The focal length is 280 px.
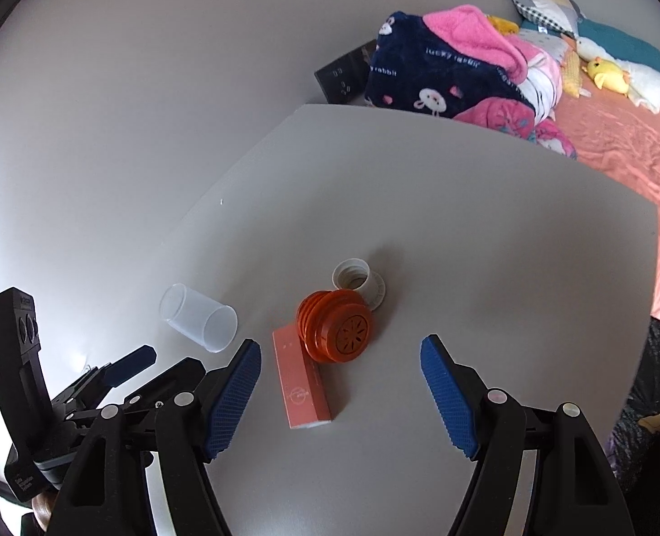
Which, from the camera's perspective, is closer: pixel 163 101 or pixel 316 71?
pixel 163 101

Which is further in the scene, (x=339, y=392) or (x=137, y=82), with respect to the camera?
(x=137, y=82)

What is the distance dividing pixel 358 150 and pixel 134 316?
343mm

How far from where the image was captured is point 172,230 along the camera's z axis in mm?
356

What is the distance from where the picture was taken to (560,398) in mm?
101

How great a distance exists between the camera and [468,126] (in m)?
0.231

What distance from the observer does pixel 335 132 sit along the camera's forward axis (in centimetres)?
31.0

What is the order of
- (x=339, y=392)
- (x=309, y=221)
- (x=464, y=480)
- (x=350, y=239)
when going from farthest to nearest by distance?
(x=309, y=221) > (x=350, y=239) > (x=339, y=392) > (x=464, y=480)

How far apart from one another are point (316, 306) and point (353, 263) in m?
0.040

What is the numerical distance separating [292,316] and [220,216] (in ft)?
0.598

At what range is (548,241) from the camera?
0.147m

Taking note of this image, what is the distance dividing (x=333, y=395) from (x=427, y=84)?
1.375 feet

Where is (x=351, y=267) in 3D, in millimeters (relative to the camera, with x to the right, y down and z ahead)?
(13, -1, 171)

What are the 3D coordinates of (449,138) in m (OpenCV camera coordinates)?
(0.115, -0.126, 0.231)

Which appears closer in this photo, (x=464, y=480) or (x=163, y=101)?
(x=464, y=480)

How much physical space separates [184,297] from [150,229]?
228 millimetres

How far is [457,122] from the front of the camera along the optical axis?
24.0cm

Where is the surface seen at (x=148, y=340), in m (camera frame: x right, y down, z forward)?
(-0.208, 0.082, 0.260)

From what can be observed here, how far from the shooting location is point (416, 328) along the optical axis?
16.0 cm

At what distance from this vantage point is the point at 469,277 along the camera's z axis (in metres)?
0.161

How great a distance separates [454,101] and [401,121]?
136 mm

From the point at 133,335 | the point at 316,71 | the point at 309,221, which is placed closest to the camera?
the point at 309,221

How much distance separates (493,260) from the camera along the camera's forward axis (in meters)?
0.159
